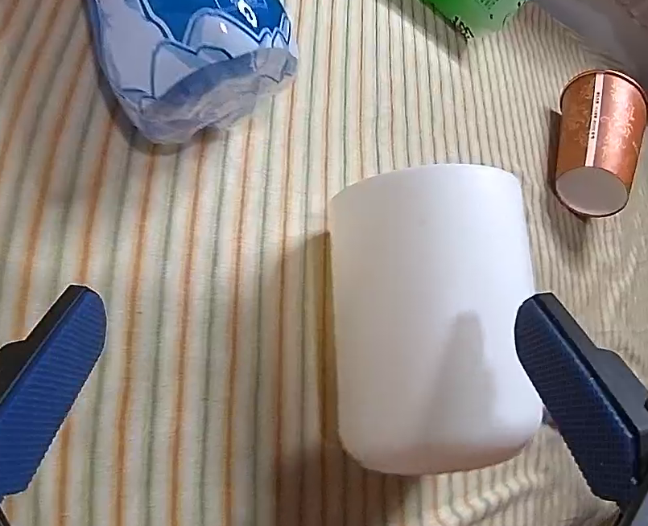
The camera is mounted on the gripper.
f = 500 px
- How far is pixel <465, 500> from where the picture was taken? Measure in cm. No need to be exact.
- 21 cm
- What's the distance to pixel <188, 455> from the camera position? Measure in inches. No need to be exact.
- 6 in
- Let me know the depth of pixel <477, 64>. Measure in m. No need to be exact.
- 0.30 m
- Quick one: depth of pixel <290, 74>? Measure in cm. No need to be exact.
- 16 cm
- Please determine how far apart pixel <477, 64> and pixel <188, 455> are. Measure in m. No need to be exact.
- 0.29 m
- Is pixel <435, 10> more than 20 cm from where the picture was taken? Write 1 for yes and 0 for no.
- 1
